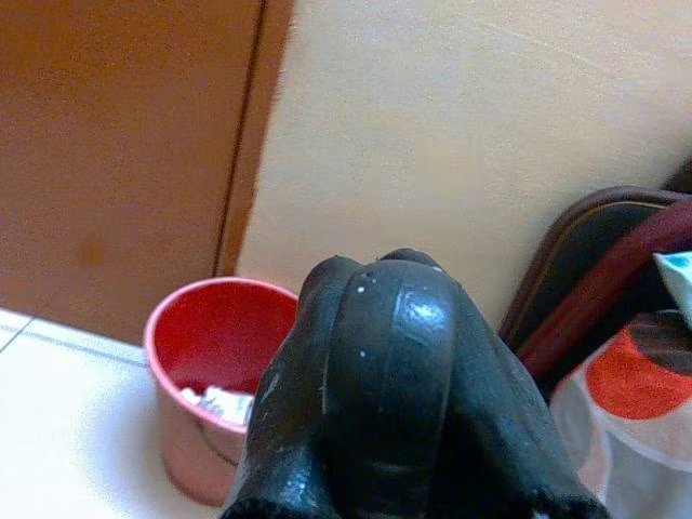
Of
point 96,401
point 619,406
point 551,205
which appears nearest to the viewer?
point 619,406

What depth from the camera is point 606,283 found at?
52.1 cm

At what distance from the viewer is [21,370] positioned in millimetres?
763

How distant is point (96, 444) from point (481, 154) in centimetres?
74.2

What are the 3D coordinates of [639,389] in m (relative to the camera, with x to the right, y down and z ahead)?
(0.315, 0.149, 0.464)

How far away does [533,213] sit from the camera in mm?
607

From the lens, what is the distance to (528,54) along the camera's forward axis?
504 mm

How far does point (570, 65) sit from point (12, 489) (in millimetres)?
944

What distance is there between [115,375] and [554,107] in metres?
0.833

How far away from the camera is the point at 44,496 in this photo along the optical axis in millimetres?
634

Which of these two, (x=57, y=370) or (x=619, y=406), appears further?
(x=57, y=370)

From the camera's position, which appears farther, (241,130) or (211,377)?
(211,377)

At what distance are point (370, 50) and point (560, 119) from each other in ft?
0.822

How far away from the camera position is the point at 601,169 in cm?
56.7

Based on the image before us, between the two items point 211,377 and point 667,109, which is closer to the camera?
point 667,109

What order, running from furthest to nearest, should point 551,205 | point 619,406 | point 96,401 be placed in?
point 96,401 → point 551,205 → point 619,406

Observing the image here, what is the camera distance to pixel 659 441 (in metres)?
0.428

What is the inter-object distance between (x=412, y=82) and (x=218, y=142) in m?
0.267

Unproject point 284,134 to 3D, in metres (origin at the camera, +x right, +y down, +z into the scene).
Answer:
(-0.082, -0.155, 0.579)

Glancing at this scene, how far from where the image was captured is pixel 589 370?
0.534m

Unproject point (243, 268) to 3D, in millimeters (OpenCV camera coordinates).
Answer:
(-167, 28, 711)

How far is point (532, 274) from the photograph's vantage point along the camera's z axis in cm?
61.7

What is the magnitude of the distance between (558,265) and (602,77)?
0.778 feet
